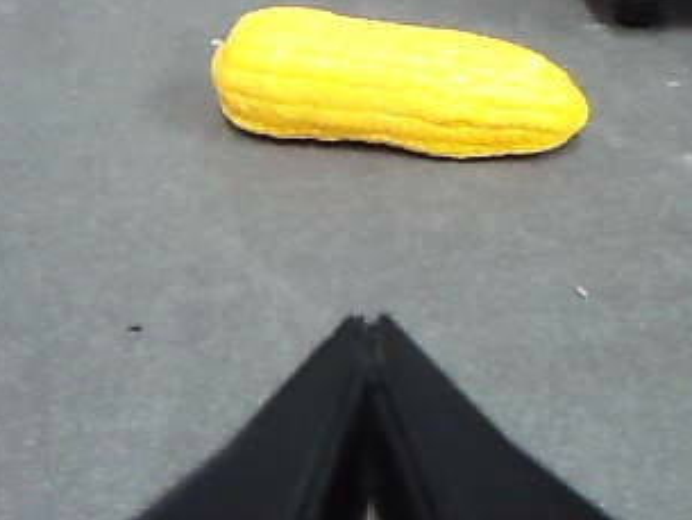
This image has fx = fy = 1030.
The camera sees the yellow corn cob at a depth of 14 inches.
